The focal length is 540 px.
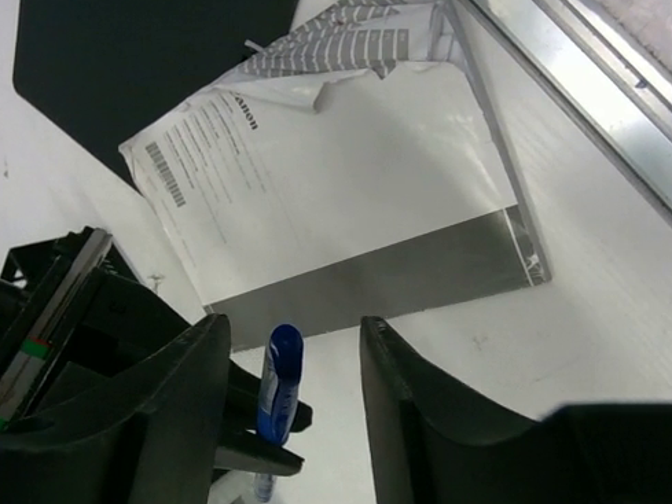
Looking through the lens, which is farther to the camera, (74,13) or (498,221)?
(74,13)

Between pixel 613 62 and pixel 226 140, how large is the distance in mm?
226

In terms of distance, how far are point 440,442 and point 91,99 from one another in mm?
483

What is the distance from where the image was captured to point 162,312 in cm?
17.0

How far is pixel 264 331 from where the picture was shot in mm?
394

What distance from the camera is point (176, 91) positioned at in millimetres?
399

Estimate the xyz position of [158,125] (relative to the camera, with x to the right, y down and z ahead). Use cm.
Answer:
(-12.6, -9.0, 38.0)

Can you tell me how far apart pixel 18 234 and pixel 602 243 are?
0.587 metres

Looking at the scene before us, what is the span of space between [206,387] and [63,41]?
1.494ft

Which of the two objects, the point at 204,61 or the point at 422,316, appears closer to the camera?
the point at 422,316

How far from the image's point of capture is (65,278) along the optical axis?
0.535 ft

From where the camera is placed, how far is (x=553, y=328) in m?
0.287

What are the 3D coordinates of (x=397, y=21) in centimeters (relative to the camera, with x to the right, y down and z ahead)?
(3.0, -11.4, 27.0)

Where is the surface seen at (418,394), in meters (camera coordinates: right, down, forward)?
(0.014, 0.024, 0.089)

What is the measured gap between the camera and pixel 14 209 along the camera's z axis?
0.582m

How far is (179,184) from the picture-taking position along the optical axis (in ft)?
1.280

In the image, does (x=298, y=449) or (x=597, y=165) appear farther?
(x=298, y=449)

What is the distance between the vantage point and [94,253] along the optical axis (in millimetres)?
175

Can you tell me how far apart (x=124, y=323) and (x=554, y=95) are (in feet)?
0.727

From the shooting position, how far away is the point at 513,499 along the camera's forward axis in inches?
1.91

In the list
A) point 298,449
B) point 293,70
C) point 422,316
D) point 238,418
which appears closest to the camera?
point 238,418

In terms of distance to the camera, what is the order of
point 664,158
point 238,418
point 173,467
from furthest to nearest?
point 664,158 > point 238,418 > point 173,467

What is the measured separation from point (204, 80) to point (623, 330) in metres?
0.307
